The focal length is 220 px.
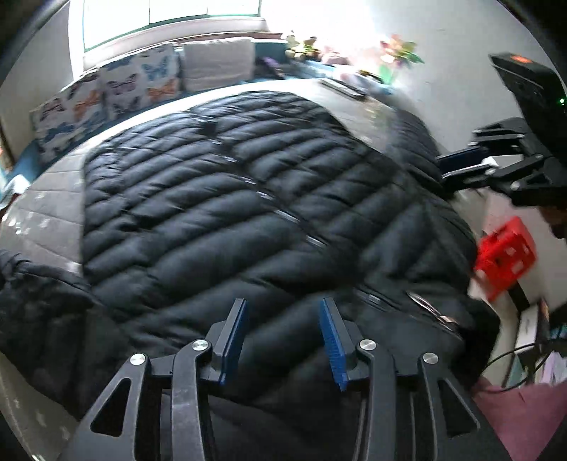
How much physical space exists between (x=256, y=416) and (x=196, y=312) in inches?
3.79

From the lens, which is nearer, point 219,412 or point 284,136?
point 219,412

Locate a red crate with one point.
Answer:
(506,255)

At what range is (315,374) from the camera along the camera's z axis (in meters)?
0.154

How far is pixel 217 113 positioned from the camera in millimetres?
347

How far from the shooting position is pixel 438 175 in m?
0.284

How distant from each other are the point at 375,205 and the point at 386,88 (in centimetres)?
157.4

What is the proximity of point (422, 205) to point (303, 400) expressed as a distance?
26.5 cm

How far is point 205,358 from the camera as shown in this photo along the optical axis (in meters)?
0.071

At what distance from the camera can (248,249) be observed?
0.652 feet

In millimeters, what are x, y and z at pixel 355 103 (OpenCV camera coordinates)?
(220, -423, 543)

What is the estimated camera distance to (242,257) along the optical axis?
7.63 inches

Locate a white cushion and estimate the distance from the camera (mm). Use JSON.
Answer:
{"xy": [216, 64], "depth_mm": 1375}

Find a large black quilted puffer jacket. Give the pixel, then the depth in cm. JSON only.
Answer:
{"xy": [226, 198], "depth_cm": 22.9}

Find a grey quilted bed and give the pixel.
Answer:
[53,198]

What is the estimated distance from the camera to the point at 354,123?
44.0 cm

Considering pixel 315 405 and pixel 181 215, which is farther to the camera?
pixel 181 215

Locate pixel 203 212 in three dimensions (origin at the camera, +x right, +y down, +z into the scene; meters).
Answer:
(-0.082, -0.031, 0.216)

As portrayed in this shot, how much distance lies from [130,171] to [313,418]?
36.4 cm

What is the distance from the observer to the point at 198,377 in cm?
6.1

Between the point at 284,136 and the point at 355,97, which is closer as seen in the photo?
the point at 284,136
